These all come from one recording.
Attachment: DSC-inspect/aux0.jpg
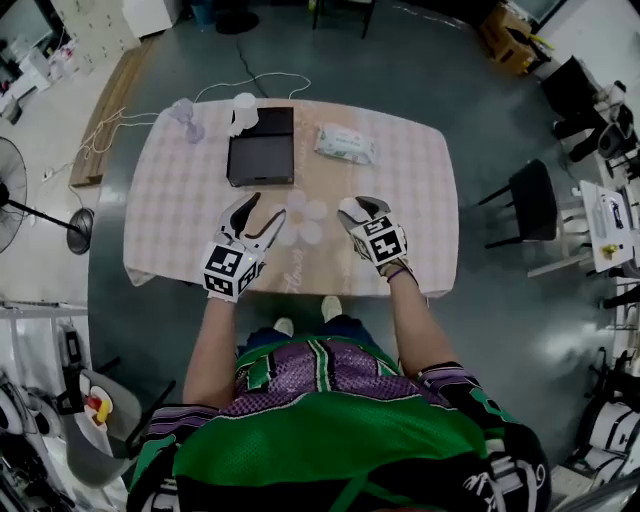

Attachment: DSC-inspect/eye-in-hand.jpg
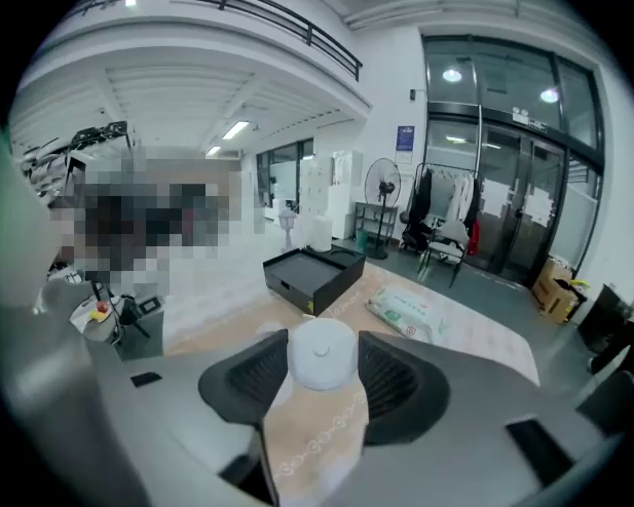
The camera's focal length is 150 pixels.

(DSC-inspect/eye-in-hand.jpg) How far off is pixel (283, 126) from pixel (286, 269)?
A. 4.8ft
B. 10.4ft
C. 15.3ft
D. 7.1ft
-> C.
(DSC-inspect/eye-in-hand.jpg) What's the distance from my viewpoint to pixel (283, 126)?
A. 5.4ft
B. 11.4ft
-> B.
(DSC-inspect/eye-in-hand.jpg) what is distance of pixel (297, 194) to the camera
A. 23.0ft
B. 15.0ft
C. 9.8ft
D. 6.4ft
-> B.
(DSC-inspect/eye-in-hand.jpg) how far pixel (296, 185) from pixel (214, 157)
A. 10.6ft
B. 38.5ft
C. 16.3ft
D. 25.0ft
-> A.
